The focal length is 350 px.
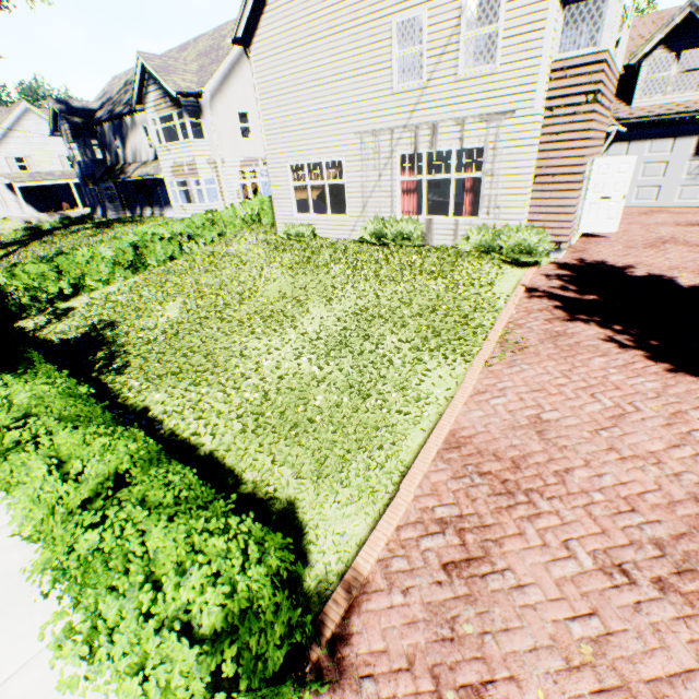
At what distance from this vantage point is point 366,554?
12.9ft

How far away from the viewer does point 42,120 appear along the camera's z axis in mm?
39750

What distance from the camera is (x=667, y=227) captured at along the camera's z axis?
40.3 ft

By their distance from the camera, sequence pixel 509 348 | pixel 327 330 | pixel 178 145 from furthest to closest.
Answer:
pixel 178 145 > pixel 327 330 > pixel 509 348

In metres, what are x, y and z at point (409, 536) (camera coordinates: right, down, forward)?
(0.70, 2.19, 4.09)

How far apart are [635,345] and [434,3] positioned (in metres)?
9.76

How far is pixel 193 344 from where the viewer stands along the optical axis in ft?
28.1

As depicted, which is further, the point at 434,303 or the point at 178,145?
the point at 178,145

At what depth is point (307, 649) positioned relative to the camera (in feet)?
10.0

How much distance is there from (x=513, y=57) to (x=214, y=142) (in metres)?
18.1

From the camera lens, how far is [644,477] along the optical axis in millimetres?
4273

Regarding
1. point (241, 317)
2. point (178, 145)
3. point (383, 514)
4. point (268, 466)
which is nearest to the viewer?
point (383, 514)

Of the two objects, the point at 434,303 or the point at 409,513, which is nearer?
the point at 409,513

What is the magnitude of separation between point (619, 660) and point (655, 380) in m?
4.24

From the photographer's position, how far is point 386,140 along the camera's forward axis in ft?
36.9

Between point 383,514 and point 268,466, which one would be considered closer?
point 383,514

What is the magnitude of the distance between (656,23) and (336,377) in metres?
23.2

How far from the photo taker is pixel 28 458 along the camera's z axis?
335 cm

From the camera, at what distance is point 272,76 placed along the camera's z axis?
41.9 feet

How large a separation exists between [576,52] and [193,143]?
774 inches

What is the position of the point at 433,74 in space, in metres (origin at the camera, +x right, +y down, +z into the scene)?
(2.33, -7.64, 9.73)

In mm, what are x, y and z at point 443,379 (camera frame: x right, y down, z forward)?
(1684, 535, 6230)

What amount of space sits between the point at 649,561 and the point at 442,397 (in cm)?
314
